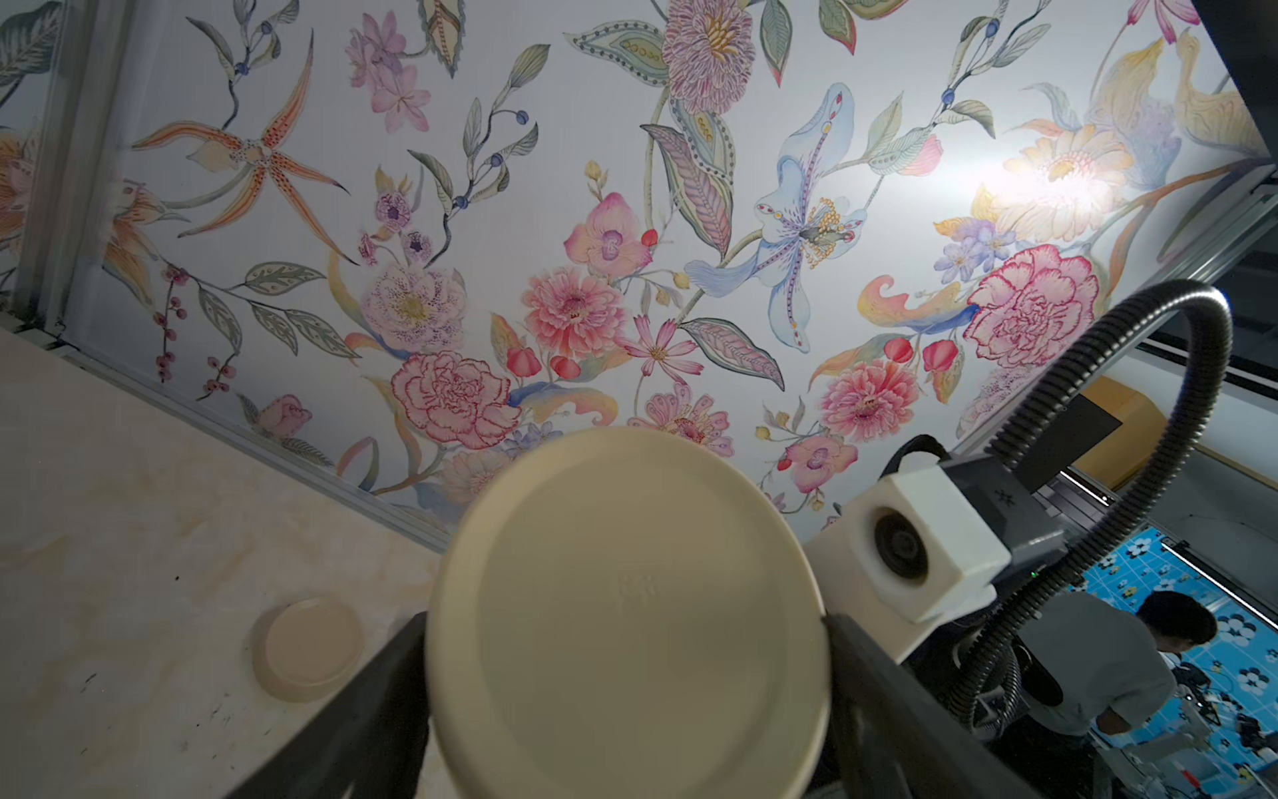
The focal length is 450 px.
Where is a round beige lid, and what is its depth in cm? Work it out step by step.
Location: (628, 656)
Endpoints: (430, 613), (821, 613)
Size in pixels = 821 - 430 = 391 px
Actual size ~ 7.4 cm
Depth = focal length * actual size / size in pixels = 450 * 7.4 / 391 = 8.5 cm
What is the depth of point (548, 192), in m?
0.486
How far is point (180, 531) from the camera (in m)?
0.422
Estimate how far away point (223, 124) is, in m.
0.450
